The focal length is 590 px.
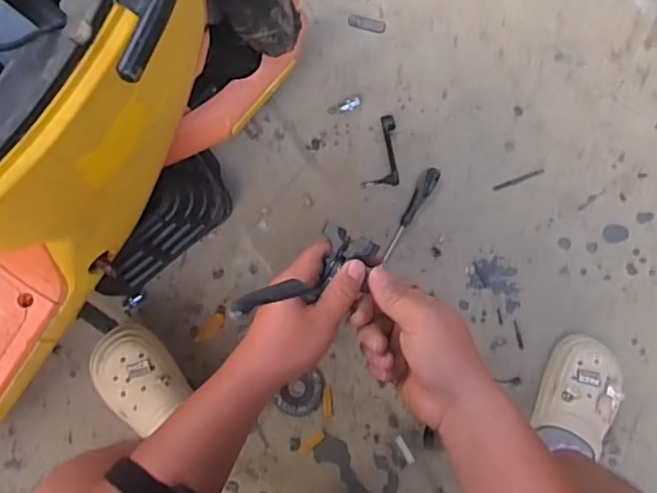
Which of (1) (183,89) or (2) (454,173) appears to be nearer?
(1) (183,89)

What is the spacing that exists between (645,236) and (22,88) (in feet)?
3.151

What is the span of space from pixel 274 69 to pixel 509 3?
52.0 cm

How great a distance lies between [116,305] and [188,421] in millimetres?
627

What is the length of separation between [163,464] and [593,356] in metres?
0.727

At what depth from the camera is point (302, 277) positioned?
1.585 ft

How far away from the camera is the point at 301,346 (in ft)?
1.520

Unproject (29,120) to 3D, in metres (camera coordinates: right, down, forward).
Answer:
(-0.228, -0.096, 0.447)

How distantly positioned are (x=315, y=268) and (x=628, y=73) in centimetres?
84.3

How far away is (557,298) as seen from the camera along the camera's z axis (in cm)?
99.5

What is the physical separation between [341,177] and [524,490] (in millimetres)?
714

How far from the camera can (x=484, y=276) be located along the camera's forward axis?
1008mm

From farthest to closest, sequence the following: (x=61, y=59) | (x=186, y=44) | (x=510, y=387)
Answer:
(x=510, y=387) → (x=186, y=44) → (x=61, y=59)

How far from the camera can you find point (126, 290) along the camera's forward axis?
0.969 metres

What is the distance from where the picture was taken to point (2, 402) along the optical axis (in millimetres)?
772

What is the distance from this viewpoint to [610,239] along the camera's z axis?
1.006 meters

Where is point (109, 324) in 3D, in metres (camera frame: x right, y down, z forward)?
(-0.343, 0.123, 0.914)

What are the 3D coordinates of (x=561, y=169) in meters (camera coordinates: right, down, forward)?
(0.406, -0.134, 1.025)

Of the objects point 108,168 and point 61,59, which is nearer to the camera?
point 61,59

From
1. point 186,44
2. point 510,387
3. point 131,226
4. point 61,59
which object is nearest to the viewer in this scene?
point 61,59

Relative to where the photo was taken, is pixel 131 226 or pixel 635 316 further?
pixel 635 316

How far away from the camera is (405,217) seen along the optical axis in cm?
102.0

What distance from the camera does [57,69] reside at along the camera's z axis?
44.1 cm
